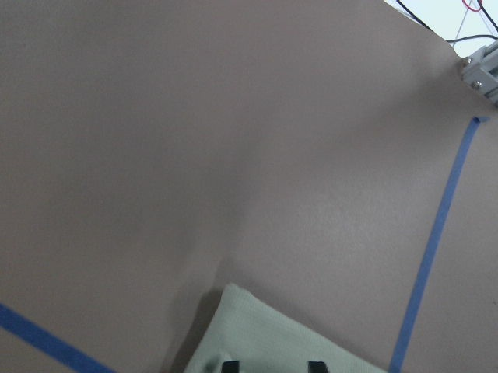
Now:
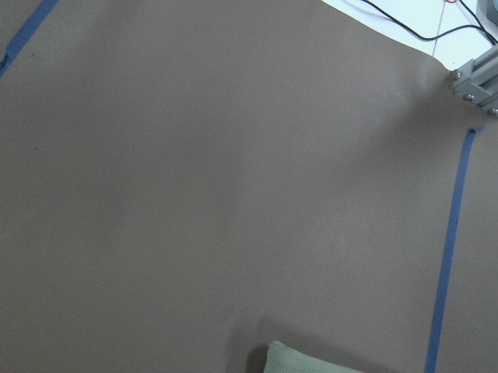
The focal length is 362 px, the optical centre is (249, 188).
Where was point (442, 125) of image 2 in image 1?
[445, 108]
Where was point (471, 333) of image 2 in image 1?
[449, 322]
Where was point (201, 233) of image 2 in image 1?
[173, 165]
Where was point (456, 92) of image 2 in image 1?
[464, 79]
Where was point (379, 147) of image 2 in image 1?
[375, 117]
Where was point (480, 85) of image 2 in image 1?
[490, 71]
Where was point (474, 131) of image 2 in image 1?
[478, 120]
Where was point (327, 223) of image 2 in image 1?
[309, 181]
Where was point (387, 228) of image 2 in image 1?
[373, 197]
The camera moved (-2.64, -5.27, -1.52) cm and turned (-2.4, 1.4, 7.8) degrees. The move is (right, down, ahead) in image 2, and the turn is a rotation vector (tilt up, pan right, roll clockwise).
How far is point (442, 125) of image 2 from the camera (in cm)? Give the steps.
Match in image 1: (445, 108)
Lens distortion: small
Corrected for the turn = (445, 108) rotated by (2.4, -1.4, -7.8) degrees = (422, 68)
Shift in y = 68 - 125 = -57 px
Pixels from centre = 68 - 188 = -120 px
Depth = (focal length * move down - pixels from centre * move ahead) / shift = (362 * (-5.27) - (-120) * (-1.52)) / (-57) = (-1907.74 - 182.4) / (-57) = -2090.14 / (-57) = 36.7 cm
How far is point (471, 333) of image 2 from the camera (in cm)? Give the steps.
Match in image 1: (449, 322)
Lens distortion: small
Corrected for the turn = (449, 322) rotated by (2.4, -1.4, -7.8) degrees = (450, 277)
Shift in y = 277 - 333 = -56 px
Pixels from centre = 277 - 188 = 89 px
Depth = (focal length * move down - pixels from centre * move ahead) / shift = (362 * (-5.27) - 89 * (-1.52)) / (-56) = (-1907.74 - (-135.28)) / (-56) = -1772.46 / (-56) = 31.7 cm
